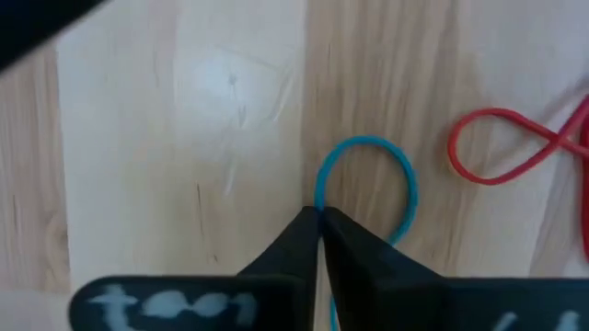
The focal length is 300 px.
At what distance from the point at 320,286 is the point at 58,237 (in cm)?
10.0

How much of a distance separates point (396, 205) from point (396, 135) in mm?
23

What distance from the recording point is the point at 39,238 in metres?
0.11

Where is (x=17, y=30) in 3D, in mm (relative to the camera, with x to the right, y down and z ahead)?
(-92, -45, 97)

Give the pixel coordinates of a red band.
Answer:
(502, 146)

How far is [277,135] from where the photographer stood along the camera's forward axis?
98 mm

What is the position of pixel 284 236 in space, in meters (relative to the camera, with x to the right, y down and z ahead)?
(-0.003, 0.018, 0.080)

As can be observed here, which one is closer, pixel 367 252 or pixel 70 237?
pixel 367 252

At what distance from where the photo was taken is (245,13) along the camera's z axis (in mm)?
91

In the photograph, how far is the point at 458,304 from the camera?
0.04 metres

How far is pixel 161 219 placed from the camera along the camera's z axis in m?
0.11

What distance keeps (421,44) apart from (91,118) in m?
0.11

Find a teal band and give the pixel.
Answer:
(366, 141)

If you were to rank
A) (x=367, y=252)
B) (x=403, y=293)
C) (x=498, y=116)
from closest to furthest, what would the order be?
(x=403, y=293) → (x=367, y=252) → (x=498, y=116)

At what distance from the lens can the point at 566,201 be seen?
0.10m

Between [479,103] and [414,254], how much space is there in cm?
5.4

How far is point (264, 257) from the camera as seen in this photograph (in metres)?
0.07

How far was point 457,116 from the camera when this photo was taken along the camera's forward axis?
0.09 metres
